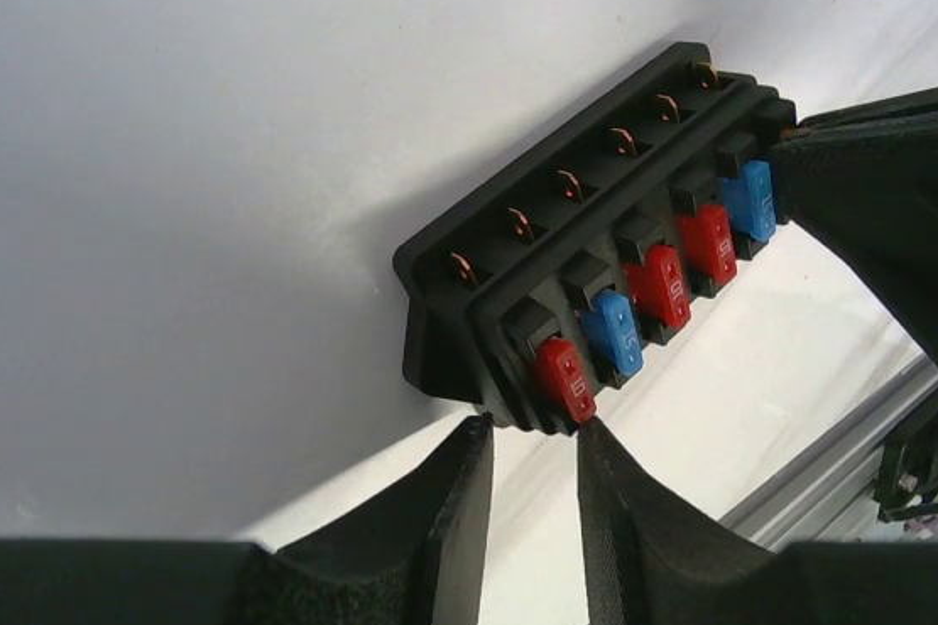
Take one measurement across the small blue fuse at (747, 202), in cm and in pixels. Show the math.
Real size ≈ 1.6 cm
Endpoints: (743, 165), (751, 235)
Size in the image = √((751 − 743)² + (235 − 165)²) = 70 px
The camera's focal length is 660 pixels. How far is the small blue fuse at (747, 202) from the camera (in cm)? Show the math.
Distance = focal length × real size ÷ size in the image = 660 × 1.6 ÷ 70 = 15.1 cm
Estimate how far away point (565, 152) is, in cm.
13.9
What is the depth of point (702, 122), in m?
0.144
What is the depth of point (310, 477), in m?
0.138
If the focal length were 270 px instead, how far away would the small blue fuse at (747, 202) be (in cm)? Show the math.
Distance = focal length × real size ÷ size in the image = 270 × 1.6 ÷ 70 = 6.2 cm
